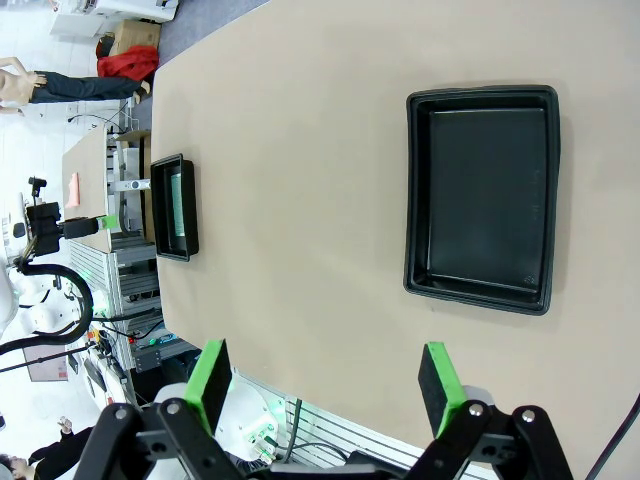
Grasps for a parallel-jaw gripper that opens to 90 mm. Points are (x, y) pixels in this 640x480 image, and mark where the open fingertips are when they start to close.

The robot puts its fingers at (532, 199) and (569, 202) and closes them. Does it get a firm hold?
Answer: Yes

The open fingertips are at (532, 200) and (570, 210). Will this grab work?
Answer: Yes

